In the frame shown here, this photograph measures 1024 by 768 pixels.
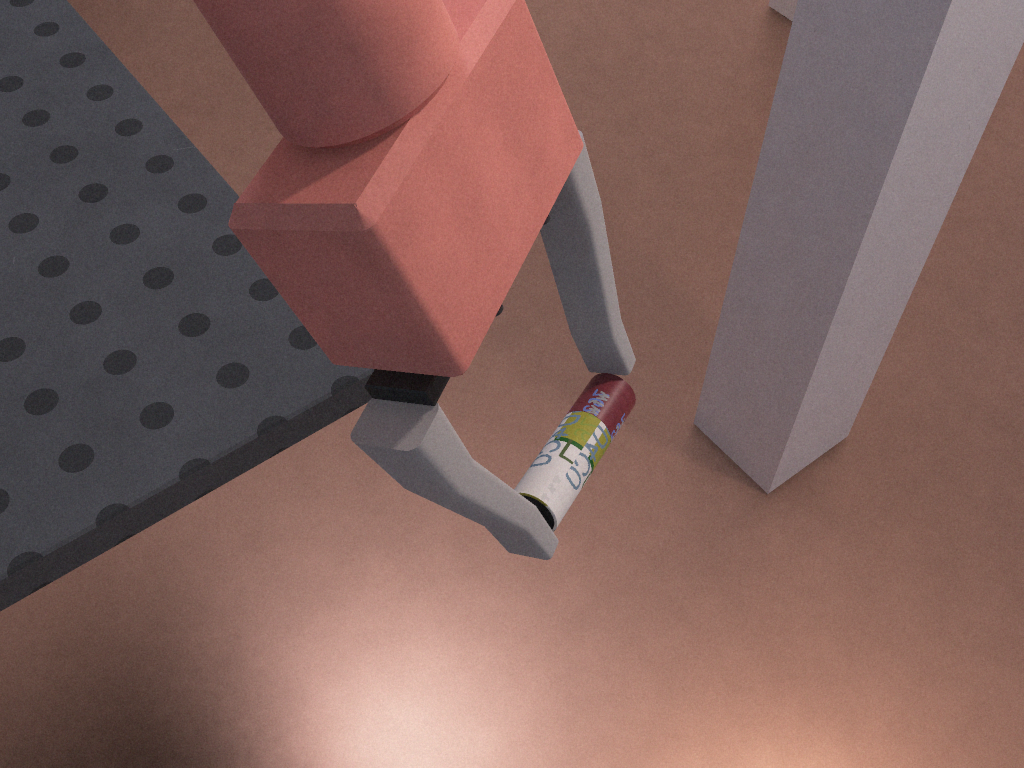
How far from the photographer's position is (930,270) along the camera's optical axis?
201.8cm

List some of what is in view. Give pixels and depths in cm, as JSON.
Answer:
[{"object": "battery", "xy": [577, 446], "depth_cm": 36.1}]

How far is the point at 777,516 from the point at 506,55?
150.6 cm

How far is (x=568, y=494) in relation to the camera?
0.351 metres

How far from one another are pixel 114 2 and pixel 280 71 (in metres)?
2.560

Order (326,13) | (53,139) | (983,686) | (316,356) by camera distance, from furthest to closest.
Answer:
1. (983,686)
2. (53,139)
3. (316,356)
4. (326,13)

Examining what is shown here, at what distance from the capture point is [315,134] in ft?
0.811

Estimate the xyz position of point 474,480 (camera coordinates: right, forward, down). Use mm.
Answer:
(-10, 301, 27)

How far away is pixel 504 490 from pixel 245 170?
1.973 metres

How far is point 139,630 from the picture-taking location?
156.5 cm

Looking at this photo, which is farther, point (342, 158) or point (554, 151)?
point (554, 151)

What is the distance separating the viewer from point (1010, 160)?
2207 mm

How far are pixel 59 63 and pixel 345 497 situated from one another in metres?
0.941

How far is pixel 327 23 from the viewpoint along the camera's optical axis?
0.741 feet

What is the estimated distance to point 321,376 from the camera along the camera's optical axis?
2.249 ft

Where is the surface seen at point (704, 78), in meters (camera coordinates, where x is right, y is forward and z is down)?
(0.416, 2.359, -0.660)

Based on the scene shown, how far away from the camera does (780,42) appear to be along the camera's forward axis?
2441mm

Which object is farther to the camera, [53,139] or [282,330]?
[53,139]
